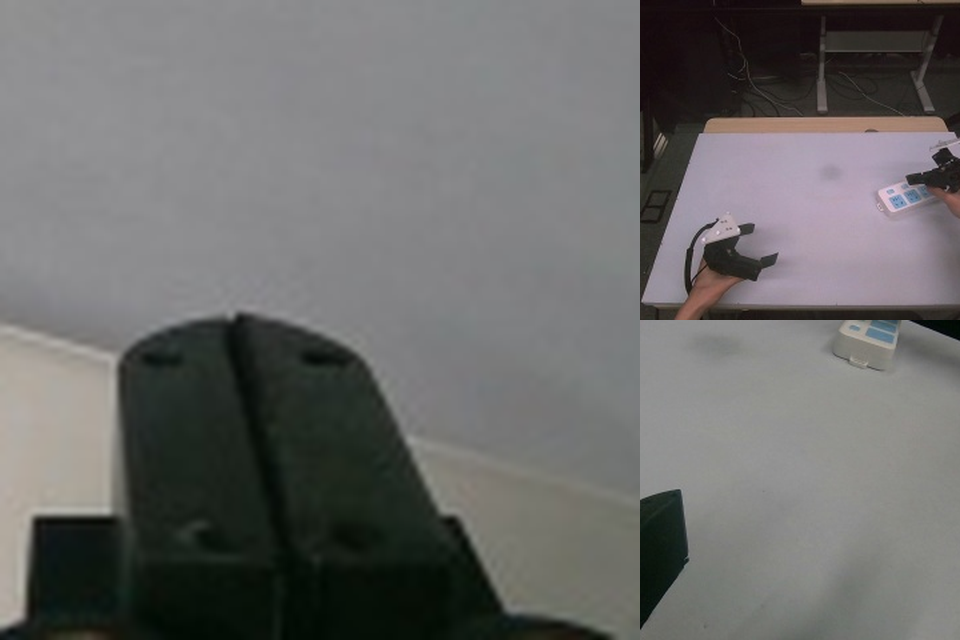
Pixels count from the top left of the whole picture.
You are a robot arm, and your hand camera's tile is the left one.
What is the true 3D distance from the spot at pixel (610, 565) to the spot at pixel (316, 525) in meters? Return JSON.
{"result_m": 0.053}
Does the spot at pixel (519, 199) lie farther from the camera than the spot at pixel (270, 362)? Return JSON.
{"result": true}
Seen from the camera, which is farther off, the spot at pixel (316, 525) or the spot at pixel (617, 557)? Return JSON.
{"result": "spot at pixel (617, 557)"}
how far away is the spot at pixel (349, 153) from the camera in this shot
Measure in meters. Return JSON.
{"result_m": 0.176}
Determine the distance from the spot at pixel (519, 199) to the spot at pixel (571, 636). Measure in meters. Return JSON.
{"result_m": 0.101}
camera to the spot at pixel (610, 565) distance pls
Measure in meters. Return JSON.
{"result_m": 0.125}
